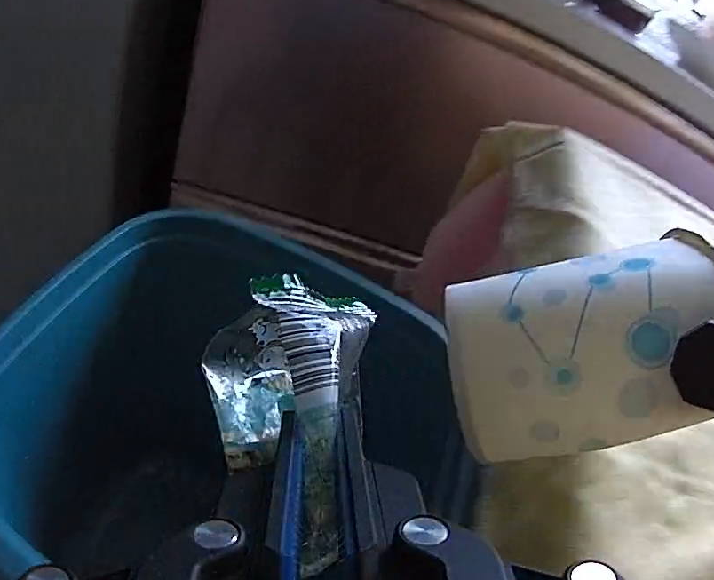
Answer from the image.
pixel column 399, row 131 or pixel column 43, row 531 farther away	Pixel column 399, row 131
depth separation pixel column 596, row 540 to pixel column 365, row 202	516 millimeters
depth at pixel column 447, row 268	480 millimeters
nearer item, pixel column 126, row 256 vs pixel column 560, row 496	Pixel column 560, row 496
